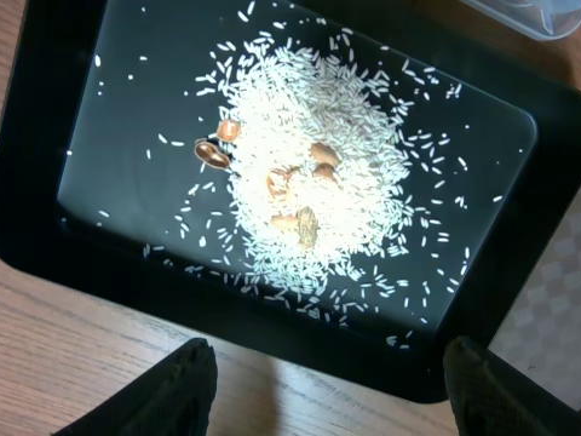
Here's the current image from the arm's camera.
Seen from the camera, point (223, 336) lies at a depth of 21.9 centimeters.
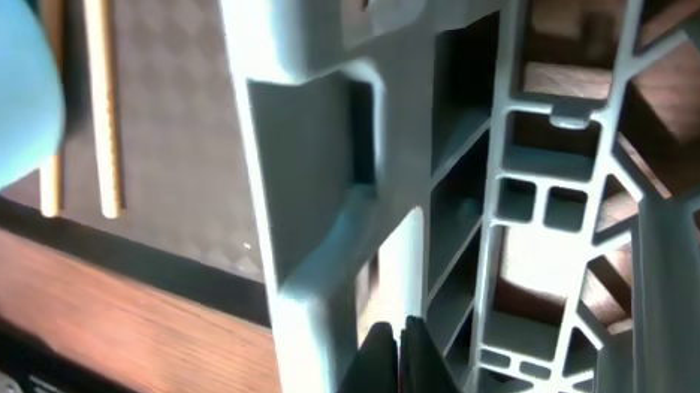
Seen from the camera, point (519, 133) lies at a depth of 14.2 centimeters.
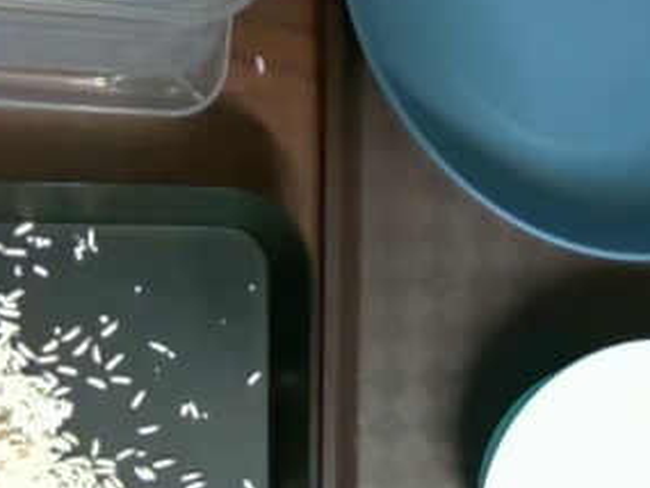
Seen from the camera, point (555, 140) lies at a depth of 27.5 centimeters.
